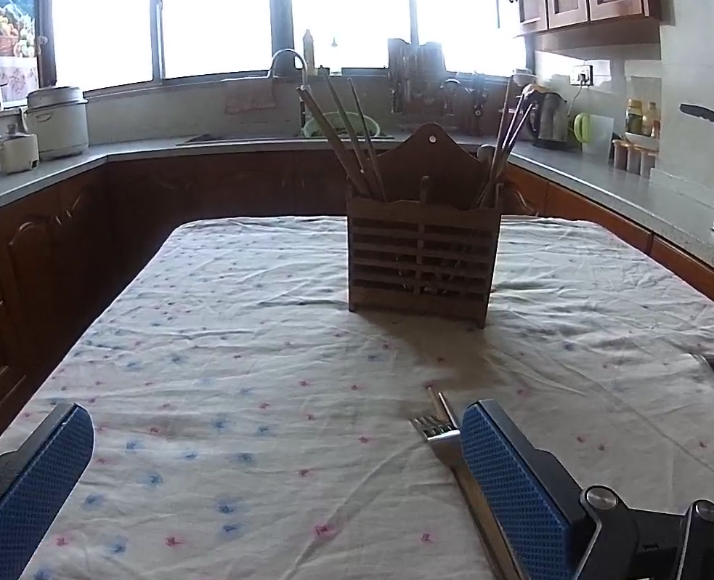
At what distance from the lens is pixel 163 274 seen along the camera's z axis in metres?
0.529

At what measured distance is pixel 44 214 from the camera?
1.071 metres

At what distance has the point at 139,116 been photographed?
191.3 cm

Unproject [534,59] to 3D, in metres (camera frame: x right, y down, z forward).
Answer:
(1.015, -1.200, 2.061)

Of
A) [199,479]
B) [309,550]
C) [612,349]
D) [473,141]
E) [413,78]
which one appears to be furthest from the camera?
[413,78]

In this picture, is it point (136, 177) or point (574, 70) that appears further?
point (574, 70)

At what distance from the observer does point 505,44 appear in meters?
2.033

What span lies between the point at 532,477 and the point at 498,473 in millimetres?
14

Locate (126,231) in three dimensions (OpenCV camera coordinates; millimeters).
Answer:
(-882, -226, 1559)

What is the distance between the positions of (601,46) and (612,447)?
1.802 meters

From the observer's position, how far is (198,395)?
317 millimetres

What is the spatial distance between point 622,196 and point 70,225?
5.076ft

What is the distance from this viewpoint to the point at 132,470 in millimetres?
240

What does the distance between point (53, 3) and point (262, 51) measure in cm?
129.3

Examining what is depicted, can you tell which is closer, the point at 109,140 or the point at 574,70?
the point at 574,70

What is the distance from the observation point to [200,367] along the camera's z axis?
351mm

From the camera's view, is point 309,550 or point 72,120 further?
point 72,120

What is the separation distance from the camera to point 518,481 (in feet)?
0.282

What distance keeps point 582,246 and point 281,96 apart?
1633 mm

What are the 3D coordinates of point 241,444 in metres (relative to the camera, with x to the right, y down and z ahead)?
(-0.073, 0.102, 0.275)

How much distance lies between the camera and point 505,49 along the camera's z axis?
6.709ft

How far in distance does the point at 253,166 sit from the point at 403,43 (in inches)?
36.46

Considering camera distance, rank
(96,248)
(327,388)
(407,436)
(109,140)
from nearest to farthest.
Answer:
(407,436), (327,388), (96,248), (109,140)
